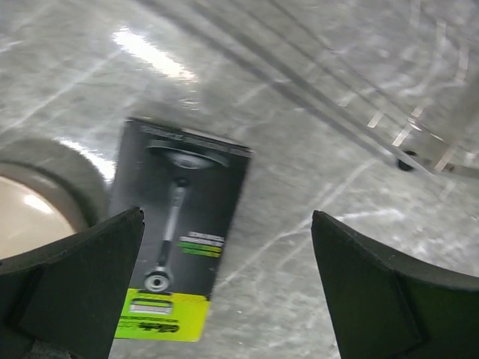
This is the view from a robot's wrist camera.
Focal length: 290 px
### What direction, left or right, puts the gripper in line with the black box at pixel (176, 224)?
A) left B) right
A)

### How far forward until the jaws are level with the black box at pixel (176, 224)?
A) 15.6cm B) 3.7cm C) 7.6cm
B)

